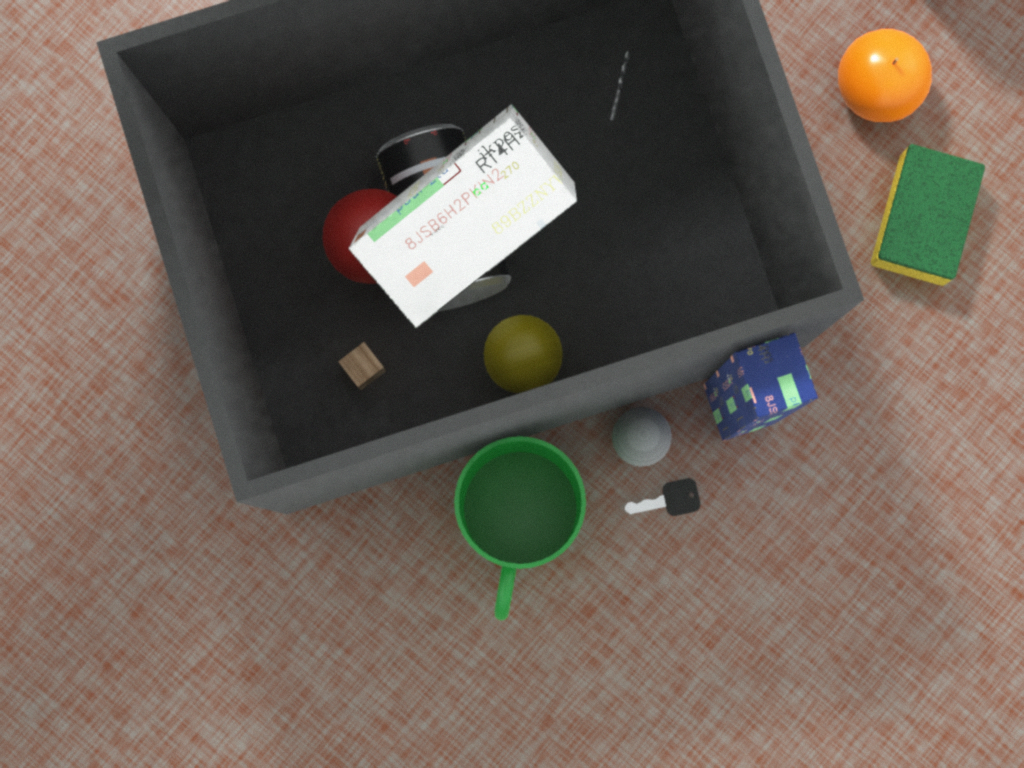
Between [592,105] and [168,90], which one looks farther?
[592,105]

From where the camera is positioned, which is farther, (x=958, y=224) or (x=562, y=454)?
(x=958, y=224)

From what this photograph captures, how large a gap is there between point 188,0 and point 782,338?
538mm

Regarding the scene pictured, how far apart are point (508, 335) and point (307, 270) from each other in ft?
0.550

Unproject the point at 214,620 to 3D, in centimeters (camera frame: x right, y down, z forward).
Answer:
(-21.6, 17.2, 124.0)

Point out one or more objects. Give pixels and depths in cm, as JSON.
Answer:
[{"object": "box", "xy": [760, 386], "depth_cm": 106.4}, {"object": "block", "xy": [362, 366], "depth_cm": 123.3}]

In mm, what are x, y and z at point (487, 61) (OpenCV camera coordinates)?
(-18, -242, 1282)

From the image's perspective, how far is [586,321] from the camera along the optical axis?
4.133 ft

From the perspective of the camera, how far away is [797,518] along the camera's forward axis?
1.246 meters

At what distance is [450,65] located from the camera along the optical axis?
1.281 m

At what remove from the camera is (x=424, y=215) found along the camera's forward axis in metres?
1.082

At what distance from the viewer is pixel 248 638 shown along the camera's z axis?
1.239 meters

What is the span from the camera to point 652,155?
4.177ft

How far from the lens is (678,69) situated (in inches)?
50.40

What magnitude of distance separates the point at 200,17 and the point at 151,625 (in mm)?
446

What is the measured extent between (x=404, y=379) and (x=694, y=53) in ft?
1.059

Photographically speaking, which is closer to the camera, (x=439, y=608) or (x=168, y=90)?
(x=168, y=90)

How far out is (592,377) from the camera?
1.037m
